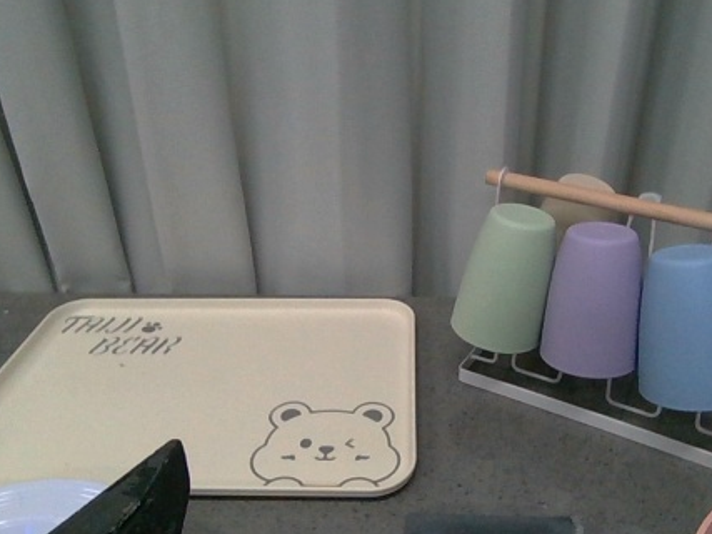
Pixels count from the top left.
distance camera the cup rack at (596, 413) The cup rack at (596, 413) sits about 53.6 centimeters away.
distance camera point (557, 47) Point (557, 47) sits about 65.2 centimeters away.
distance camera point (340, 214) Point (340, 214) sits about 70.4 centimeters away.
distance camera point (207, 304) Point (207, 304) sits about 73.7 centimeters away.
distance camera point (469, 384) Point (469, 384) sits about 59.6 centimeters away.
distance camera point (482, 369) Point (482, 369) sits about 60.3 centimeters away.
